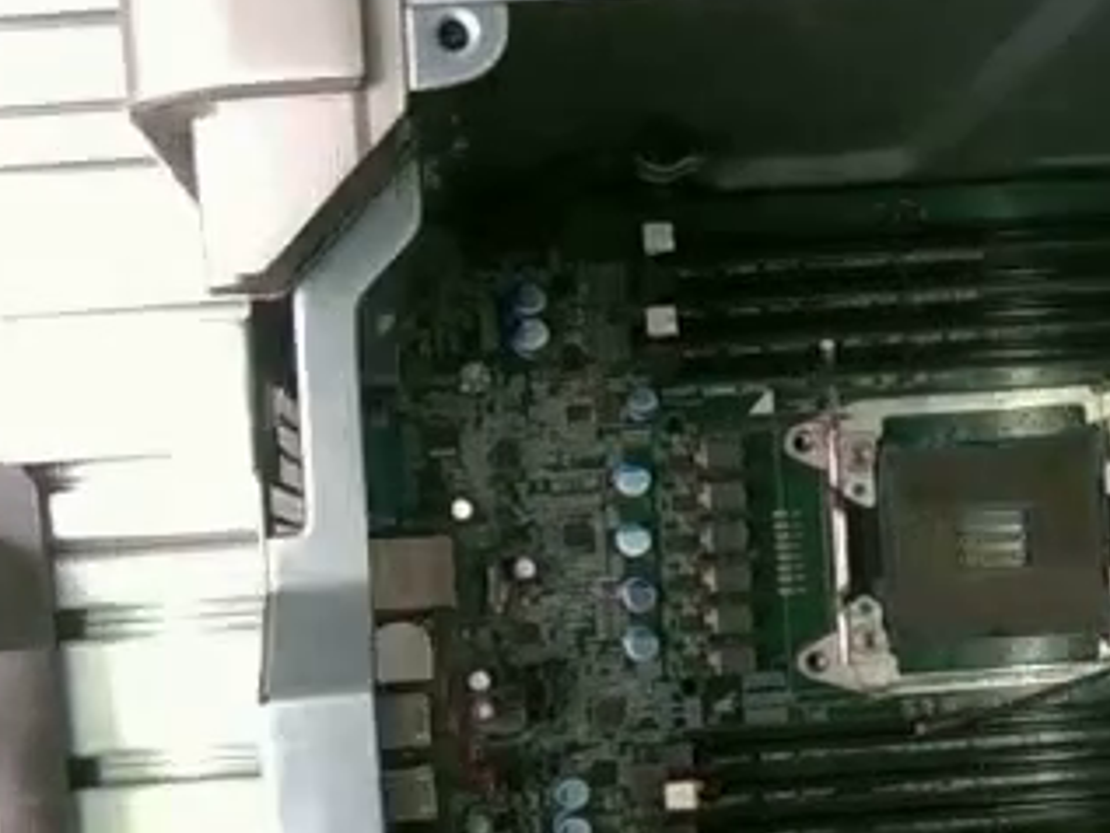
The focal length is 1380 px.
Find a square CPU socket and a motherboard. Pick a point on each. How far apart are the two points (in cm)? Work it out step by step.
Square CPU socket: at (992, 526), depth ≈ 35.0 cm
Motherboard: at (954, 621), depth ≈ 35.0 cm
Gap across the image ≈ 2.6 cm
Depth gap = 35.0 − 35.0 = 0.0 cm
Distance = √(gap across the image² + depth gap²) = √(2.6² + 0.0²) = 2.6 cm
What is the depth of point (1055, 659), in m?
0.351
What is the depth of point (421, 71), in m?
0.202
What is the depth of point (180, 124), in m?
0.210
